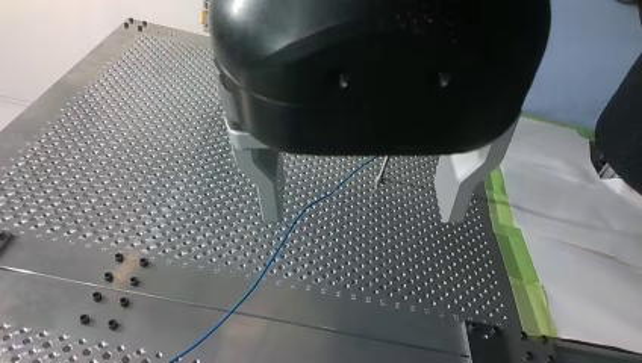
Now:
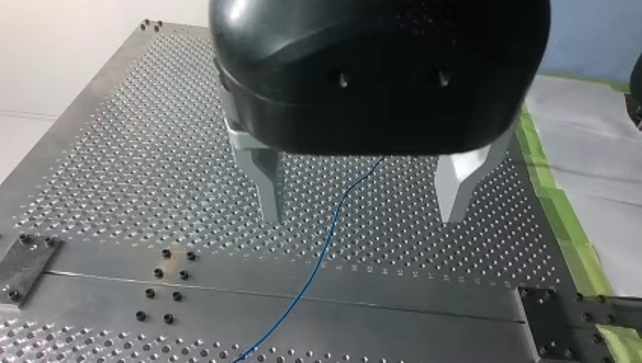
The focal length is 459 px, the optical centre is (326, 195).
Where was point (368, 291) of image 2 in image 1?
[319, 312]
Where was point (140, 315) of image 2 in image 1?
[83, 318]
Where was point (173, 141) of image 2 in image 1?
[141, 143]
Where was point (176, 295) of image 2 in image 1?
[123, 301]
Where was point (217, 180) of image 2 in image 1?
[181, 187]
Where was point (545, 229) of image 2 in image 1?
[499, 265]
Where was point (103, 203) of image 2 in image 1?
[61, 200]
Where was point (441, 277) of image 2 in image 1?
[392, 304]
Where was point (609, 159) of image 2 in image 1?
[567, 203]
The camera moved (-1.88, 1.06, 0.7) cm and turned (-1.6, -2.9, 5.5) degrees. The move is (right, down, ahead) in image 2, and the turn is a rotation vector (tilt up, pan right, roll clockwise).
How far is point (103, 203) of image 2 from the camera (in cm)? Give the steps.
Same point in image 1: (61, 200)
Lens distortion: small
Without the rotation = (61, 200) rotated by (1.6, 2.9, -5.5) degrees = (92, 211)
Shift in x = 92 - 103 = -11 px
Pixels from centre = 92 - 326 = -234 px
Depth = (focal length * move right - pixels from centre * move ahead) / shift = (459 * (-1.88) - (-234) * 0.7) / (-11) = (-862.92 - (-163.8)) / (-11) = -699.12 / (-11) = 63.6 cm
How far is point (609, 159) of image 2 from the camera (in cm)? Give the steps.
Same point in image 1: (567, 203)
Lens distortion: small
Without the rotation = (567, 203) rotated by (1.6, 2.9, -5.5) degrees = (597, 165)
Shift in x = 597 - 609 = -12 px
Pixels from centre = 597 - 326 = 271 px
Depth = (focal length * move right - pixels from centre * move ahead) / shift = (459 * (-1.88) - 271 * 0.7) / (-12) = (-862.92 - 189.7) / (-12) = -1052.62 / (-12) = 87.7 cm
